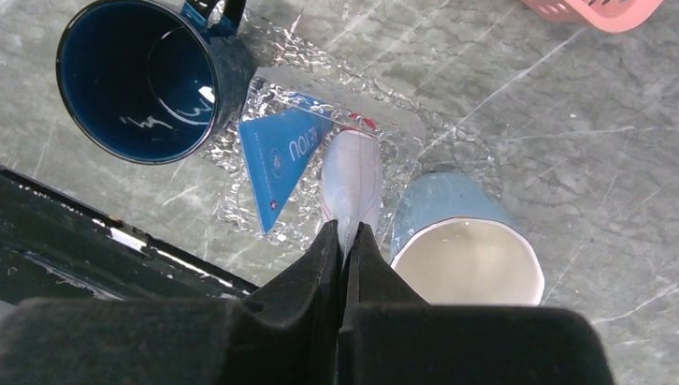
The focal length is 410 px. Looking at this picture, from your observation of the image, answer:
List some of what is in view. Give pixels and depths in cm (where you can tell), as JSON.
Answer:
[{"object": "white toothpaste tube", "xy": [351, 176]}, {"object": "tray", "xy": [334, 107], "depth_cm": 25.3}, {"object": "pale mug", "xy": [464, 271], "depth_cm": 27.5}, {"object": "dark mug", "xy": [137, 79], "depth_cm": 28.1}]

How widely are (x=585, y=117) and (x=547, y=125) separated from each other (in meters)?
0.028

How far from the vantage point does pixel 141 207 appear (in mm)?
349

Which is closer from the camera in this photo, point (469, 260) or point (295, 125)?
point (295, 125)

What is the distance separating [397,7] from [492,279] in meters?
0.194

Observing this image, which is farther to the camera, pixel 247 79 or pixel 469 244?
pixel 469 244

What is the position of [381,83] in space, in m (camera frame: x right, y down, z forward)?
(0.031, -0.080, 0.295)

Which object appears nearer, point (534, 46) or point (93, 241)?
point (534, 46)

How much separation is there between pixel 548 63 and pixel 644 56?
0.068 metres

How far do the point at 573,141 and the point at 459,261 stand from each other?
5.03 inches

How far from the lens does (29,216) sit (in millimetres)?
360

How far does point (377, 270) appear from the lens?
0.097m

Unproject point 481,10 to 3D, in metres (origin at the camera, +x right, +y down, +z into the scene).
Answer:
(0.099, -0.126, 0.272)

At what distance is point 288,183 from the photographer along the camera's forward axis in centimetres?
19.5

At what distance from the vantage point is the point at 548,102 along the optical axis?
0.945 ft

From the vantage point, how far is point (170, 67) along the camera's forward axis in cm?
29.3

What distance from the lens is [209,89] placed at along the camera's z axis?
0.297 m

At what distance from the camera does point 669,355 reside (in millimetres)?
351
